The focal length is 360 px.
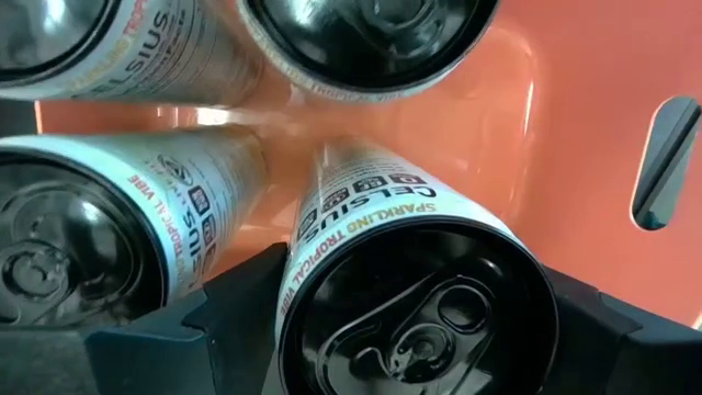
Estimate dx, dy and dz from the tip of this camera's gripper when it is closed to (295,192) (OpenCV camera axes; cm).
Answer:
(-4.8, -2.4, 12.0)

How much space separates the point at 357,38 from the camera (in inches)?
2.86

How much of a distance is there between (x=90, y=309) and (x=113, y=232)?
0.065ft

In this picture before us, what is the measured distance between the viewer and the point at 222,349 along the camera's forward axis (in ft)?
0.208

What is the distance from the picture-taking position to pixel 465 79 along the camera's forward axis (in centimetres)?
22.6

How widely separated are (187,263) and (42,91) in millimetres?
46

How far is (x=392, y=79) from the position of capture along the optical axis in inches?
3.01

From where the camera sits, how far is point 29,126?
20.7cm

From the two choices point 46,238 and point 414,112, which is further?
point 414,112

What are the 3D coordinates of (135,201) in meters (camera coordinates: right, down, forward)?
(-0.047, 0.000, 0.075)

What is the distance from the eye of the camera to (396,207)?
0.237 ft

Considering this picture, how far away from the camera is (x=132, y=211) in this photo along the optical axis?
7.4 cm

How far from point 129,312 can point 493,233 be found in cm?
8.0

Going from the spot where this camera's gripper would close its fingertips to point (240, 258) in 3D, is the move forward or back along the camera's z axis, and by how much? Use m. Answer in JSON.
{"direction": "forward", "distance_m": 0.108}

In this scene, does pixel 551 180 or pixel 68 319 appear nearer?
pixel 68 319

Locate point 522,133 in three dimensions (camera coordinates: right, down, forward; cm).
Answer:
(11.3, -4.6, 23.8)

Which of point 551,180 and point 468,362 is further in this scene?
point 551,180

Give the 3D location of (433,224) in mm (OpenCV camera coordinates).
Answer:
(15, 4, 67)

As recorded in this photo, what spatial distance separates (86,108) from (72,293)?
0.122 m

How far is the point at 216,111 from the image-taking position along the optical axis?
0.694 feet

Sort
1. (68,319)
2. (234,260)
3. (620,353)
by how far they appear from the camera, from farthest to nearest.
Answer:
(234,260) > (68,319) > (620,353)

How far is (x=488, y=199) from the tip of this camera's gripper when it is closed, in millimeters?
161

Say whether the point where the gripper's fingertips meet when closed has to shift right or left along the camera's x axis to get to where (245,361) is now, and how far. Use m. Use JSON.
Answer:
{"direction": "left", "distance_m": 0.033}

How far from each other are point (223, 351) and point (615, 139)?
0.692 ft

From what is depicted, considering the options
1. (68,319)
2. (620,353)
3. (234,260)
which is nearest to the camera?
(620,353)

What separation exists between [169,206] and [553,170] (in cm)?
22.2

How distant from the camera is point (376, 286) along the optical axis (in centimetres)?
6.9
